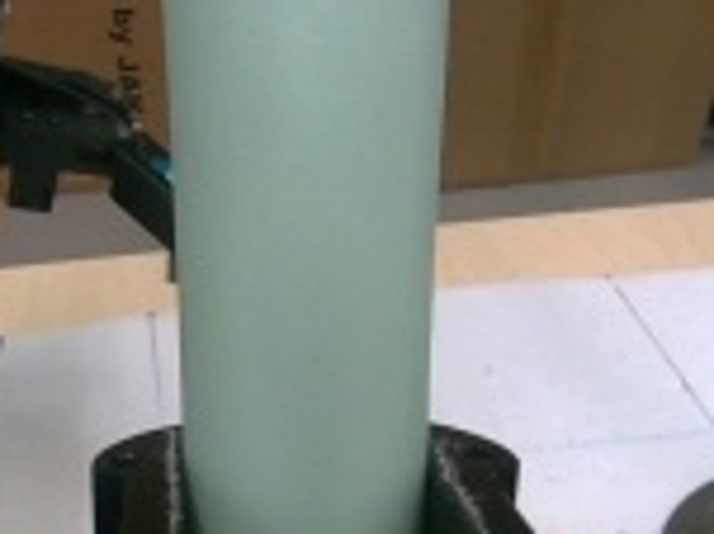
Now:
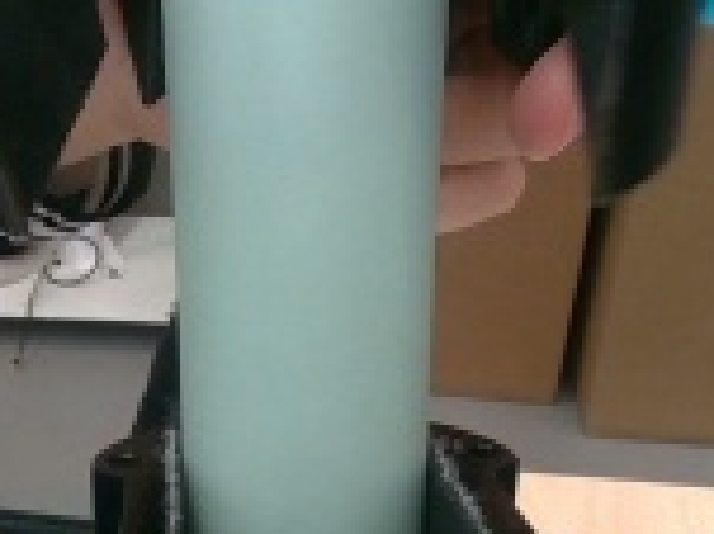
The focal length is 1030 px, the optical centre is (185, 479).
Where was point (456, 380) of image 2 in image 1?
hidden
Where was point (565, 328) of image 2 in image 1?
hidden
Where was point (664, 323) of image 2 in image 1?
hidden
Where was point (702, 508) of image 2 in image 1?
hidden
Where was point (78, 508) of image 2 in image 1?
out of view
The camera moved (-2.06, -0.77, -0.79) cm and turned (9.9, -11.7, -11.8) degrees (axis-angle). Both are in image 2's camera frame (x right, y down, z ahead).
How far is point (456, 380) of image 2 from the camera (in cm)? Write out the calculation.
In image 1: hidden, so can't triangulate
Estimated depth ≈ 210.6 cm
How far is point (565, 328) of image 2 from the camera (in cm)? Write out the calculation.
In image 1: hidden, so can't triangulate
Estimated depth ≈ 201.3 cm
